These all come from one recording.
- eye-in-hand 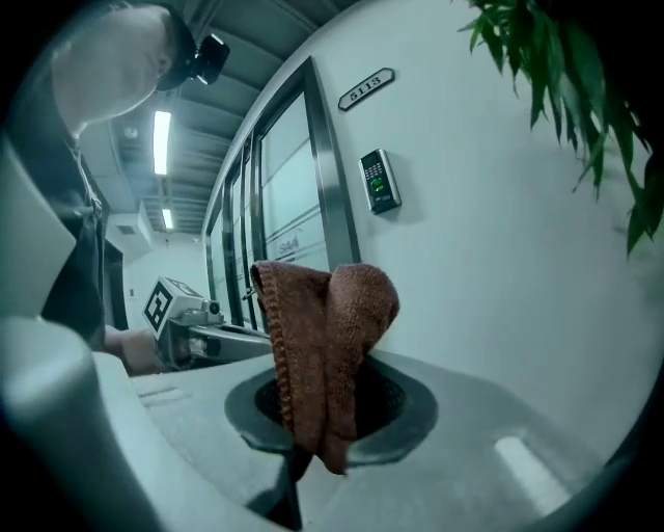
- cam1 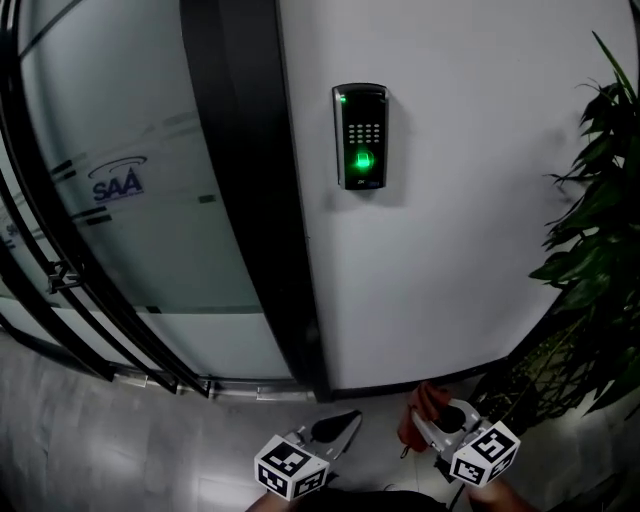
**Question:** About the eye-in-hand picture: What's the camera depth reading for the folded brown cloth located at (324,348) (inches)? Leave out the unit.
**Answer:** 2.7

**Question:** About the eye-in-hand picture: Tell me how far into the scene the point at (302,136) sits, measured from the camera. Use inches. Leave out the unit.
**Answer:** 30.6

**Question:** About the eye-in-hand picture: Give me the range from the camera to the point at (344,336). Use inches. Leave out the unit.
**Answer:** 2.8

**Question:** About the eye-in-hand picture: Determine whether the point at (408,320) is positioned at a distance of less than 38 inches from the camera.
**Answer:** Yes.

